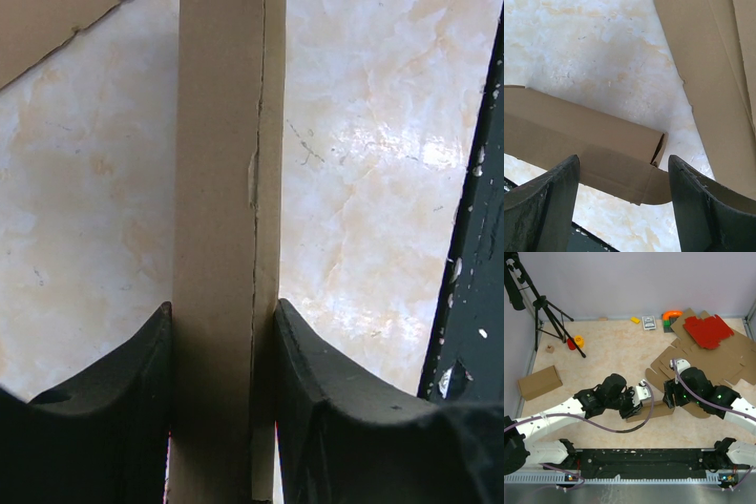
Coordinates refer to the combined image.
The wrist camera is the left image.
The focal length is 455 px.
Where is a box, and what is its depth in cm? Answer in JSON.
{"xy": [226, 189], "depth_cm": 11.9}
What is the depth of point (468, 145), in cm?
26.2
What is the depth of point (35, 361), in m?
0.262
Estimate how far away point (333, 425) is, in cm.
6.5
